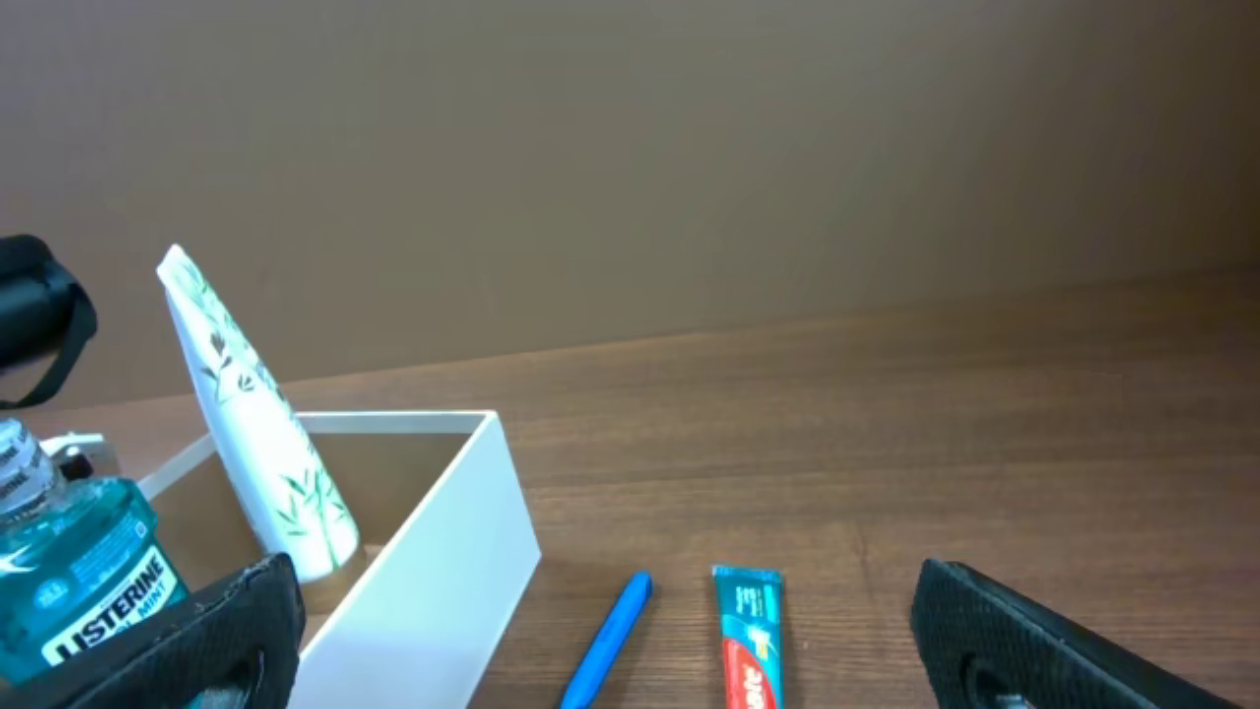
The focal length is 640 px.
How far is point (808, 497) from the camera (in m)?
0.384
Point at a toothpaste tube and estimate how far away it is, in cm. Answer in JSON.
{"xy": [751, 587], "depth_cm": 31.7}
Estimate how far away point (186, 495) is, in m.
0.351
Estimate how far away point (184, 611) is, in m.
0.072
